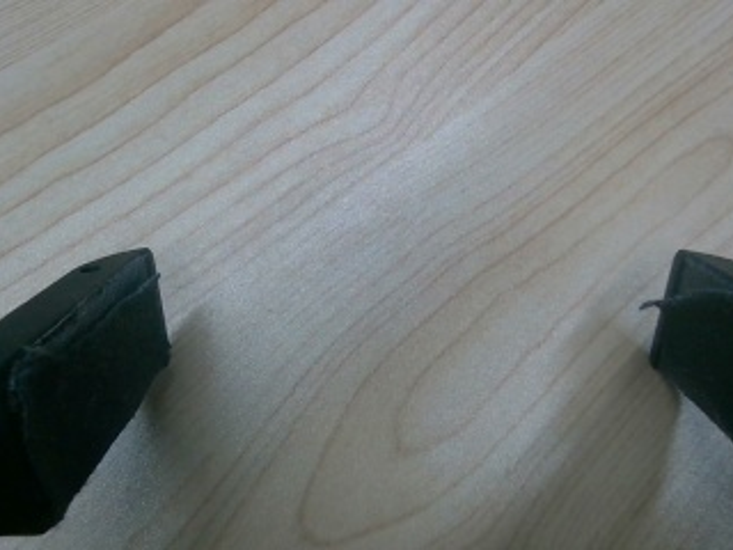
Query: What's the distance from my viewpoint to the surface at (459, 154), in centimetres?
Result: That's 11.7 centimetres.
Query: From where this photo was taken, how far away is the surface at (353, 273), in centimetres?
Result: Estimated at 10.5 centimetres.
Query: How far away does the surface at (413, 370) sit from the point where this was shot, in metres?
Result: Roughly 0.097 metres from the viewpoint.
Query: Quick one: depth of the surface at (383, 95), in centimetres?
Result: It's about 12.4 centimetres away.
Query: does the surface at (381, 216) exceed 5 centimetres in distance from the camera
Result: yes
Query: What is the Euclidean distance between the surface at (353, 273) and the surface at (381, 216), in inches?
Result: Around 0.6 inches.
